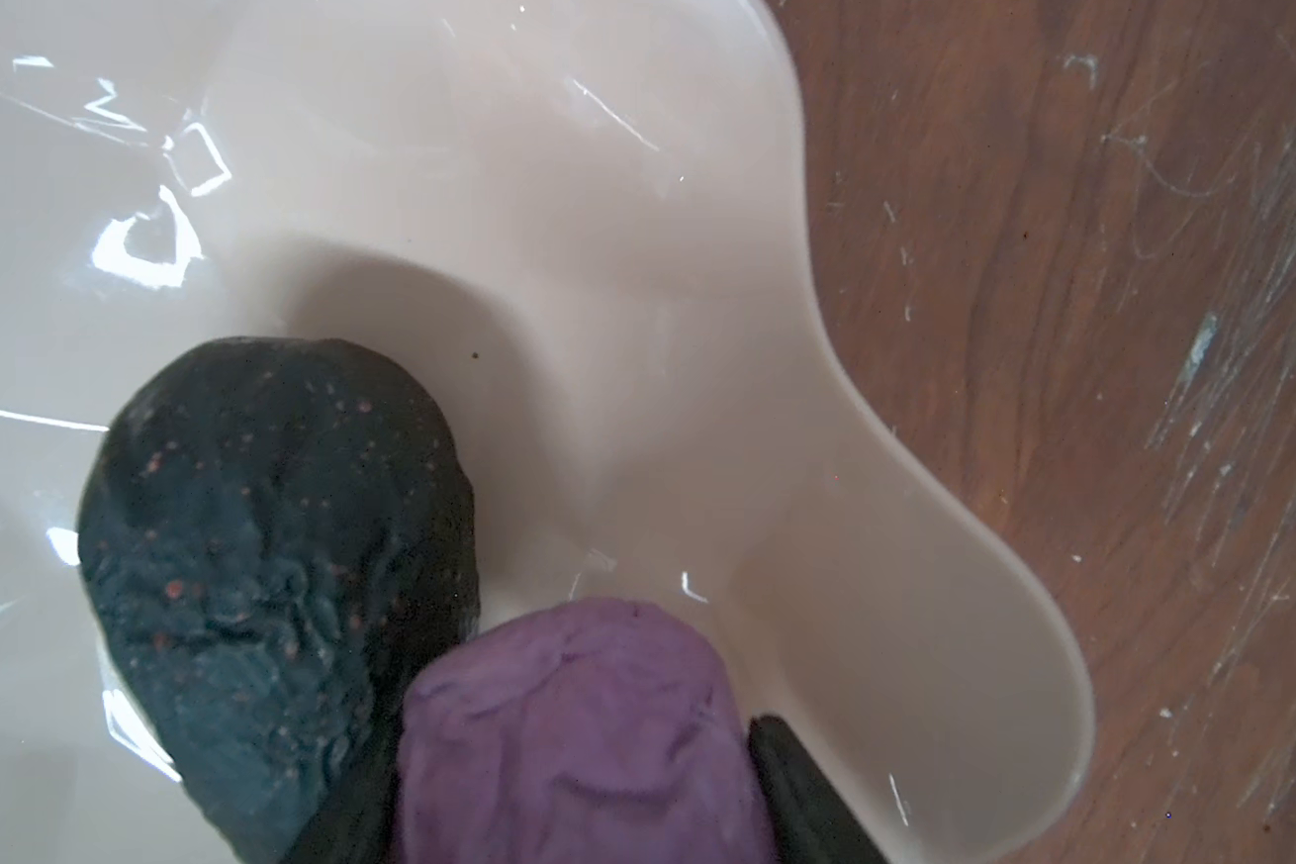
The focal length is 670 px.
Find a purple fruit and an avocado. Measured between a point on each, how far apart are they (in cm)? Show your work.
Purple fruit: at (571, 834), depth ≈ 6.9 cm
Avocado: at (274, 537), depth ≈ 8.7 cm
Difference across the image ≈ 4.6 cm
Depth difference = 8.7 − 6.9 = 1.8 cm
Straight-line distance = √(difference across the image² + depth difference²) = √(4.6² + 1.8²) = 4.9 cm
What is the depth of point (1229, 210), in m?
0.156
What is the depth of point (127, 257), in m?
0.120
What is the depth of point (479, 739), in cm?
7.7
